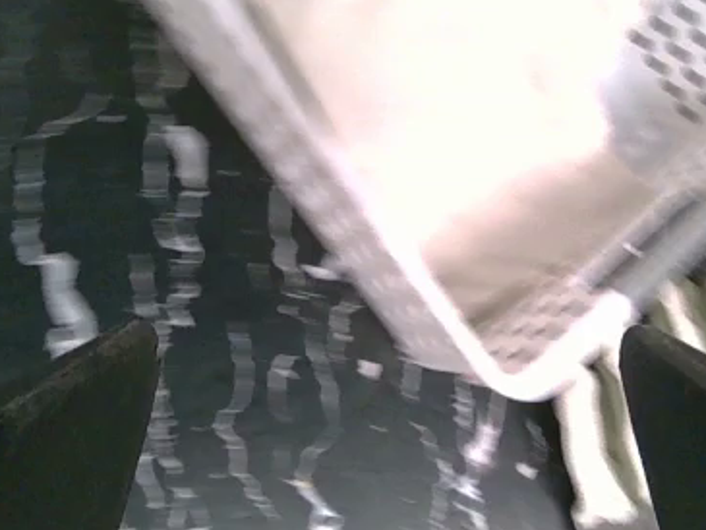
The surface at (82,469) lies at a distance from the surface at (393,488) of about 9.2 in.
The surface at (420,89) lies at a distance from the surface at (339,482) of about 6.9 in.
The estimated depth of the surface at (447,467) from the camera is 13.5 in.
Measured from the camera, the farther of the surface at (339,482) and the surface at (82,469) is the surface at (339,482).
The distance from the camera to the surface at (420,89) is 13.2 in.
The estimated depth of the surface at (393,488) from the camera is 13.1 in.
